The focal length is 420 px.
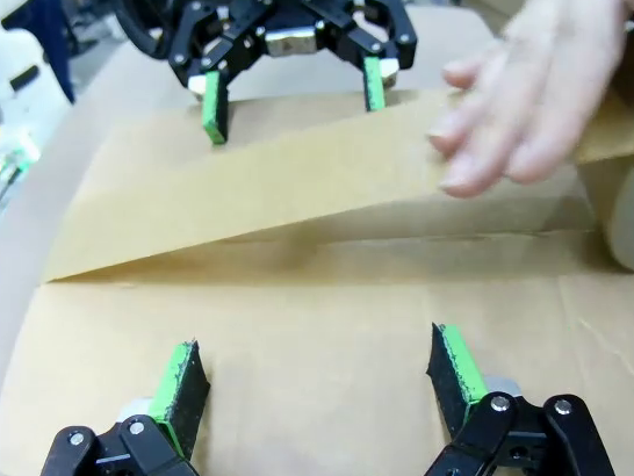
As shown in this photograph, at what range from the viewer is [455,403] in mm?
108

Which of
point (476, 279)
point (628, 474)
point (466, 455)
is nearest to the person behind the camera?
point (466, 455)

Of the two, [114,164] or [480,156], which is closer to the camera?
[480,156]

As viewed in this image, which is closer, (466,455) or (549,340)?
(466,455)

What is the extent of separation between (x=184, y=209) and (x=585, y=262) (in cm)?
18.9

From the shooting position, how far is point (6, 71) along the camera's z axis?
18.69 inches

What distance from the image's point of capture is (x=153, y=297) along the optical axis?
0.587 feet

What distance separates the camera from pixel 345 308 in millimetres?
161

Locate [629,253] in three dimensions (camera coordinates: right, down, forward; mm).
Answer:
(146, 6, 158)

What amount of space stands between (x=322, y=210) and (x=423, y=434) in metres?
0.088

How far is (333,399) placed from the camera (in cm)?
13.6

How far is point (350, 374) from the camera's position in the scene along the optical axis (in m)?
0.140

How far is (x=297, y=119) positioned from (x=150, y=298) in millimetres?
139

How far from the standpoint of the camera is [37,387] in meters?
0.150

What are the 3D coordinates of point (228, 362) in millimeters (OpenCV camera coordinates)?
(-34, 48, 155)

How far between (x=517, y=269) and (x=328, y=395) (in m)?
0.100

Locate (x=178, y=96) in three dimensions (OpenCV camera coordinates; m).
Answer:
(-0.174, -0.180, 0.496)

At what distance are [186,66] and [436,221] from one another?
0.572 ft

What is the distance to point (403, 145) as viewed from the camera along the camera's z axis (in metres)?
0.159

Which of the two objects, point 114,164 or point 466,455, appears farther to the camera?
point 114,164

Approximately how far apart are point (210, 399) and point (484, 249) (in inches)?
5.25

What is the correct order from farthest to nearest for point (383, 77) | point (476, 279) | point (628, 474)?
point (383, 77) > point (476, 279) > point (628, 474)

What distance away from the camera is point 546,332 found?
13.9 cm
